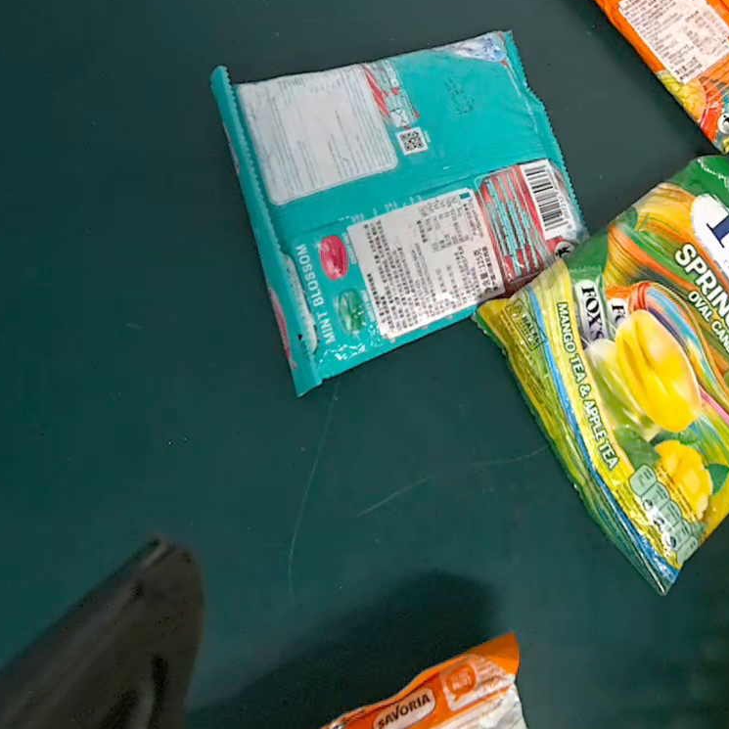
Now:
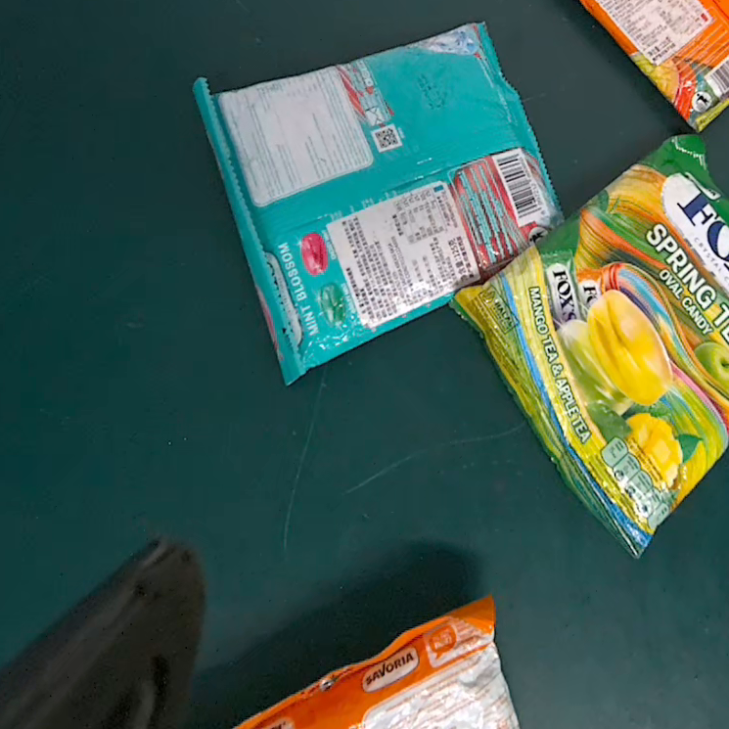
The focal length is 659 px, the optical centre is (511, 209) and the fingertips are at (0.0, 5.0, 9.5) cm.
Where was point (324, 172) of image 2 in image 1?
[346, 173]
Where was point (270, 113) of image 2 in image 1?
[291, 107]
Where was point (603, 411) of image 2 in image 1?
[630, 436]
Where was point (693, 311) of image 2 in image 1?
[722, 335]
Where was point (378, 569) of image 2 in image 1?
[388, 602]
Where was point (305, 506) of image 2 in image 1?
[314, 528]
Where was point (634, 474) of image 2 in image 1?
[663, 504]
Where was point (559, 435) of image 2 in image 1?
[585, 460]
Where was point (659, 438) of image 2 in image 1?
[688, 467]
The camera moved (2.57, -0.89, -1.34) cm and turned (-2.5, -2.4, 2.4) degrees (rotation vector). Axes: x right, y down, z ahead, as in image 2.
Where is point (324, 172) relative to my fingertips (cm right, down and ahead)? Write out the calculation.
In image 1: (346, 173)
Lens distortion: small
Corrected for the turn = (346, 173) rotated by (2.5, 2.4, -2.4) degrees = (373, 151)
Parallax in x = 373 - 324 = 49 px
Pixels from centre = 373 - 511 = -138 px
Depth = (focal length · move right - pixels from centre · move ahead) / parallax = (659 · 2.57 - (-138) · (-1.34)) / 49 = (1693.63 - 184.92) / 49 = 1508.71 / 49 = 30.8 cm
Right of the camera = (x - centre x) · depth / focal length = (324 - 511) · 30.8 / 659 = -8.7 cm
Down from the camera = (y - centre y) · depth / focal length = (172 - 209) · 30.8 / 659 = -1.7 cm
From the fingertips = (right, down, depth) - fingertips = (-8.7, -1.7, 30.8) - (0.0, 5.0, 9.5) = (-8.7, -6.7, 21.3) cm
Between the fingers? no
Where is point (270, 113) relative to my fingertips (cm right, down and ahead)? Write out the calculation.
In image 1: (291, 107)
Lens distortion: small
Corrected for the turn = (291, 107) rotated by (2.5, 2.4, -2.4) degrees = (315, 88)
Parallax in x = 315 - 270 = 45 px
Pixels from centre = 315 - 511 = -196 px
Depth = (focal length · move right - pixels from centre · move ahead) / parallax = (659 · 2.57 - (-196) · (-1.34)) / 45 = (1693.63 - 262.64) / 45 = 1430.99 / 45 = 31.8 cm
Right of the camera ≈ -11.6 cm
Down from the camera ≈ -4.4 cm
From the fingertips = (right, down, depth) - fingertips = (-11.6, -4.4, 31.8) - (0.0, 5.0, 9.5) = (-11.6, -9.4, 22.3) cm
Between the fingers? no
